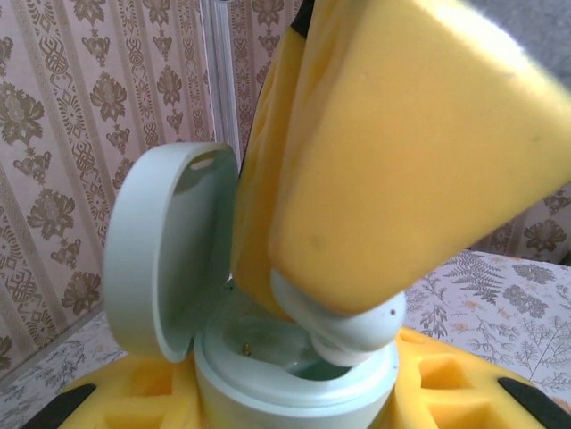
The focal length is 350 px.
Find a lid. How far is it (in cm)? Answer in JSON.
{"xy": [155, 307], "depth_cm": 5.0}
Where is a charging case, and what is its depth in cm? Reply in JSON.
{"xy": [173, 304], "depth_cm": 6.7}
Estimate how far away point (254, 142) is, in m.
0.082
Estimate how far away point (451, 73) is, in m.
0.035
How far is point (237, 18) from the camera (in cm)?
70.8
